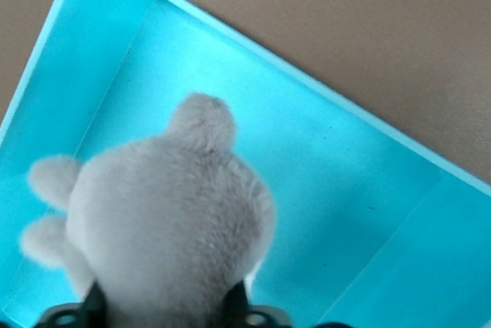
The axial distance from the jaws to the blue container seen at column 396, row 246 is four inches.
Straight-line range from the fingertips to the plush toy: two inches.
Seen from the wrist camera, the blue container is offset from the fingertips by six inches to the right.
